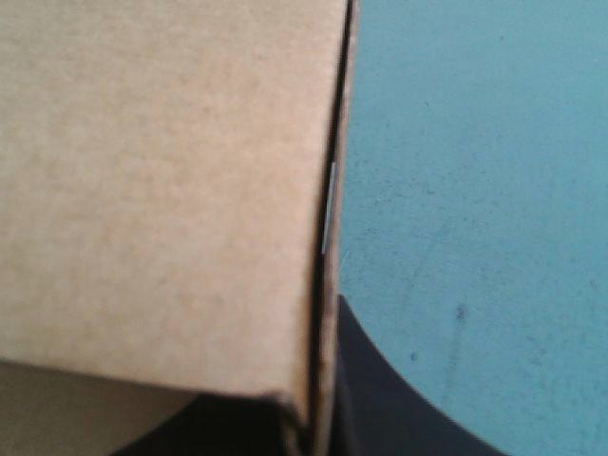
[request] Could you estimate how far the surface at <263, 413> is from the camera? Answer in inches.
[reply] 2.8
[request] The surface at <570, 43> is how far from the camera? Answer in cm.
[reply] 35.9
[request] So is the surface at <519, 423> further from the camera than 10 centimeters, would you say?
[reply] yep
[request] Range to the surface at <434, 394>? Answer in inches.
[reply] 9.9
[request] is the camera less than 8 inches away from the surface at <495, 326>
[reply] nope
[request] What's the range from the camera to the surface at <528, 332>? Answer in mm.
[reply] 266
